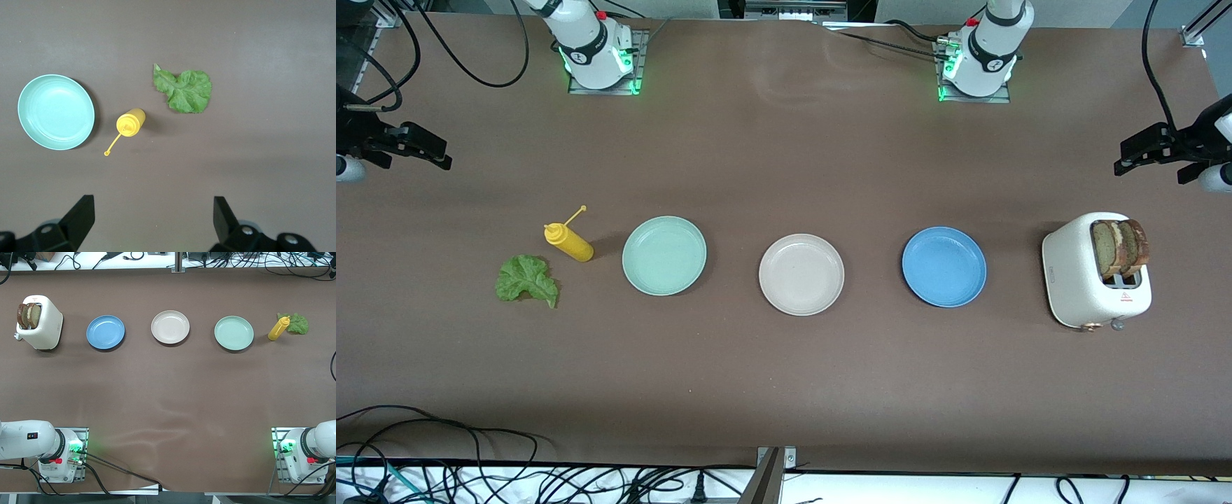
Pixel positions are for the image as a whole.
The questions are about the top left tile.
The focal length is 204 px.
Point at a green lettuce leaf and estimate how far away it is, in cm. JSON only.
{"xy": [183, 91], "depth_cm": 53.0}
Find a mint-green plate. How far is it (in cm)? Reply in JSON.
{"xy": [56, 111], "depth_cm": 54.4}
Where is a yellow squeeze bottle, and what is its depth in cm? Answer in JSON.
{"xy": [131, 122], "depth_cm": 40.1}
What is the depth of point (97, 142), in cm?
56.6
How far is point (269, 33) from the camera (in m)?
0.51
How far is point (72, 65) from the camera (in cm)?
52.5
